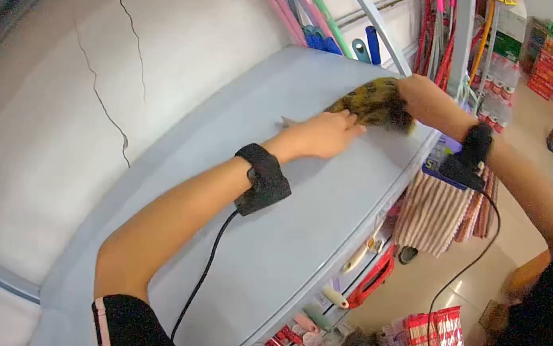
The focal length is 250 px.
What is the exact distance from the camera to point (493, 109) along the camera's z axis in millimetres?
1333

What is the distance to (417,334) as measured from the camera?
67.0 cm

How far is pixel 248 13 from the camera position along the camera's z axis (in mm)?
578

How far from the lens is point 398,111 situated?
354mm

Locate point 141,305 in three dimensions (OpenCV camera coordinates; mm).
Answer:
(-124, 115, 172)

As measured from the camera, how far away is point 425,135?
342 mm

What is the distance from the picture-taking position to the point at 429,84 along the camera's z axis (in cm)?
26.7

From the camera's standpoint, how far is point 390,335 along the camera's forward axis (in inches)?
30.69

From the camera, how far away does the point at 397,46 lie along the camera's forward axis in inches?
44.46

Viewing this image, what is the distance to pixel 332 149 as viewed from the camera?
287 mm

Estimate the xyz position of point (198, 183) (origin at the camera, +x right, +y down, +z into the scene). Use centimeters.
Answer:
(-7.6, 0.9, 22.9)
